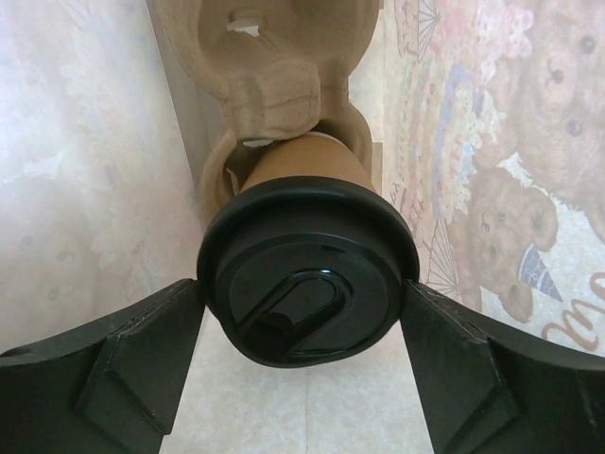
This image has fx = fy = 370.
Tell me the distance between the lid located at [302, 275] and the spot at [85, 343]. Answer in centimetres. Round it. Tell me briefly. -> Roughly 7 centimeters in a straight line.
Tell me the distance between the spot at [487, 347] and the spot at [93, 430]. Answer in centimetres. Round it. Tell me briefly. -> Roughly 8 centimeters in a straight line.
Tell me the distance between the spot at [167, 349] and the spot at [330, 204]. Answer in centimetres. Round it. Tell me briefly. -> Roughly 7 centimeters in a straight line.
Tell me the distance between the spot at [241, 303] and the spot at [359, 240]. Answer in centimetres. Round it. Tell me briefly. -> Roughly 5 centimeters in a straight line.
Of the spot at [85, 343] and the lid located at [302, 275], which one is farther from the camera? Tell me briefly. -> I think the lid located at [302, 275].
